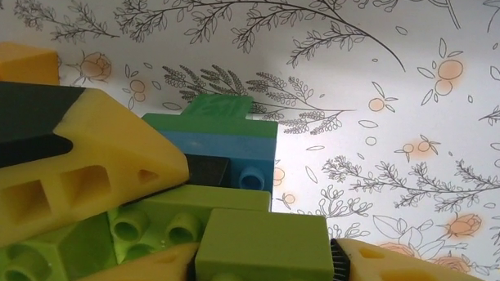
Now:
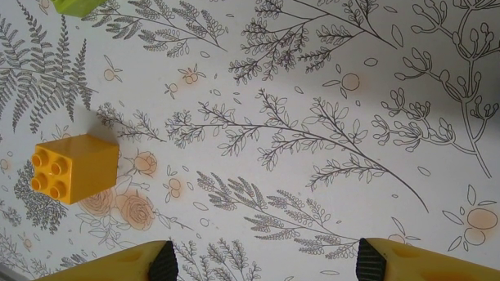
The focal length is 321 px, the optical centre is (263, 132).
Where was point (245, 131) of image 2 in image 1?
[214, 10]
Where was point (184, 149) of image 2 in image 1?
[143, 43]
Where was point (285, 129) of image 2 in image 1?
[260, 3]
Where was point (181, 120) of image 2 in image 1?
[134, 7]
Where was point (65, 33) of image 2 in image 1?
out of view
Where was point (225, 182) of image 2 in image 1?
[198, 74]
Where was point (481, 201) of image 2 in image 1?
[450, 52]
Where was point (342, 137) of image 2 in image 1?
[322, 4]
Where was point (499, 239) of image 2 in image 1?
[463, 86]
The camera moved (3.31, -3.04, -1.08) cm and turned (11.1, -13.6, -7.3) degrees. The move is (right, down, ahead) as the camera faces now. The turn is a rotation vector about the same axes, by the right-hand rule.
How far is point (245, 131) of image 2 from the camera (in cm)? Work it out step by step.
In image 1: (214, 10)
Lens distortion: small
With the camera's turn undone = (214, 10) rotated by (-11.1, 13.6, 7.3) degrees = (302, 77)
Parallax in x = 302 - 245 = 57 px
Pixels from centre = 302 - 263 = 39 px
Depth = (focal length * move right - pixels from centre * move ahead) / parallax = (321 * 3.31 - 39 * (-1.08)) / 57 = (1062.51 - (-42.12)) / 57 = 1104.63 / 57 = 19.4 cm
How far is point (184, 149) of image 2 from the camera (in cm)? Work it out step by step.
In image 1: (143, 43)
Lens distortion: small
With the camera's turn undone = (143, 43) rotated by (-11.1, 13.6, 7.3) degrees = (234, 102)
Parallax in x = 234 - 184 = 50 px
Pixels from centre = 234 - 263 = -29 px
Depth = (focal length * move right - pixels from centre * move ahead) / parallax = (321 * 3.31 - (-29) * (-1.08)) / 50 = (1062.51 - 31.32) / 50 = 1031.19 / 50 = 20.6 cm
